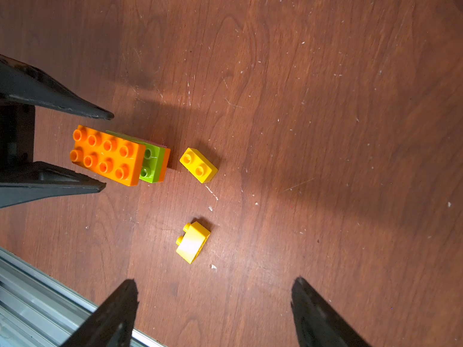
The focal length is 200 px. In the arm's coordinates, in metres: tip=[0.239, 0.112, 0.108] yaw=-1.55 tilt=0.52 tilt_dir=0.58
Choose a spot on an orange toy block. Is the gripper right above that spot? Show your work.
Orange toy block: at (121, 159)
Spot straight below the gripper: (247, 231)
Offset right in the picture ≈ -0.092 m
Offset up in the picture ≈ 0.061 m
Picture right, in the arm's axes = (cos(yaw), sin(yaw)) = (cos(-1.55), sin(-1.55)) = (0.021, -1.000)
Picture up, in the arm's axes = (-sin(yaw), cos(yaw)) = (1.000, 0.021)
Move = offset right × picture right + offset up × picture up = -0.092 × (0.021, -1.000) + 0.061 × (1.000, 0.021) = (0.059, 0.093) m
Goal = tip + move = (0.239, 0.112) + (0.059, 0.093) = (0.298, 0.205) m
Length of the move = √(0.059² + 0.093²) = 0.110 m
Lined up (within 0.02 m)? 0.110 ≥ 0.02, so no
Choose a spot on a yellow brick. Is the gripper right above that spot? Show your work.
Yellow brick: at (199, 165)
Spot straight below the gripper: (247, 231)
Offset right in the picture ≈ -0.042 m
Offset up in the picture ≈ 0.057 m
Picture right, in the arm's axes = (cos(yaw), sin(yaw)) = (cos(-1.55), sin(-1.55)) = (0.021, -1.000)
Picture up, in the arm's axes = (-sin(yaw), cos(yaw)) = (1.000, 0.021)
Move = offset right × picture right + offset up × picture up = -0.042 × (0.021, -1.000) + 0.057 × (1.000, 0.021) = (0.056, 0.043) m
Goal = tip + move = (0.239, 0.112) + (0.056, 0.043) = (0.295, 0.155) m
Length of the move = √(0.056² + 0.043²) = 0.071 m
Lined up (within 0.02 m)? 0.071 ≥ 0.02, so no
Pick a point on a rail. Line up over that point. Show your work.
Rail: at (30, 280)
Spot straight below the gripper: (247, 231)
Offset right in the picture ≈ -0.331 m
Offset up in the picture ≈ -0.105 m
Picture right, in the arm's axes = (cos(yaw), sin(yaw)) = (cos(-1.55), sin(-1.55)) = (0.021, -1.000)
Picture up, in the arm's axes = (-sin(yaw), cos(yaw)) = (1.000, 0.021)
Move = offset right × picture right + offset up × picture up = -0.331 × (0.021, -1.000) + (-0.105) × (1.000, 0.021) = (-0.112, 0.329) m
Goal = tip + move = (0.239, 0.112) + (-0.112, 0.329) = (0.127, 0.441) m
Length of the move = √((-0.112)² + 0.329²) = 0.348 m
Already lined up (within 0.02 m)? 0.348 ≥ 0.02, so no
